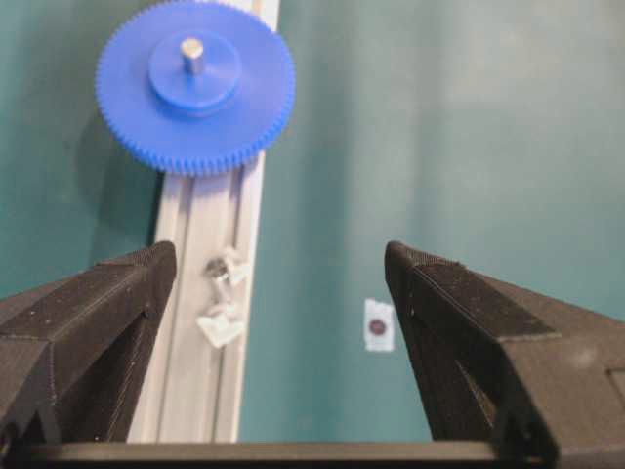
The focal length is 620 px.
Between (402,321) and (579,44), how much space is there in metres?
0.388

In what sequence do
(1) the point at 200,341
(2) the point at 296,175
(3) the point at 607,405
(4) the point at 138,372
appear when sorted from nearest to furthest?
(3) the point at 607,405, (4) the point at 138,372, (1) the point at 200,341, (2) the point at 296,175

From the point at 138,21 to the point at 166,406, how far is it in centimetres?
22.8

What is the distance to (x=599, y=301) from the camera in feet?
1.263

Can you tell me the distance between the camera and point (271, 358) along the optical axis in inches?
14.39

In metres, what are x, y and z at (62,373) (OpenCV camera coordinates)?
(-0.037, 0.022, 0.096)

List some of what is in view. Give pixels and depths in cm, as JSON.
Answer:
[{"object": "shaft", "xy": [192, 54], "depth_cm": 34.5}]

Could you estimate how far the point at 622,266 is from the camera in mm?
396

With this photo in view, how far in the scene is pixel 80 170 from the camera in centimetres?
40.8

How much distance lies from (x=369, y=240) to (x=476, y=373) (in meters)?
0.288

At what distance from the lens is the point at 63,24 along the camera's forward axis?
0.437 metres

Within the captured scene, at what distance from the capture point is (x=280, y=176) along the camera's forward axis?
1.352 feet

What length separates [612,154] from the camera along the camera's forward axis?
42.8 cm

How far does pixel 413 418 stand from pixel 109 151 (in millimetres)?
257

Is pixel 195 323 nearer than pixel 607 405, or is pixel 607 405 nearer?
pixel 607 405

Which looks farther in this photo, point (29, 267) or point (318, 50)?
point (318, 50)

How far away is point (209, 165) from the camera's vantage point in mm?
362

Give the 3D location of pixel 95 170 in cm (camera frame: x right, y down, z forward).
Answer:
(-13.6, -3.9, 40.9)
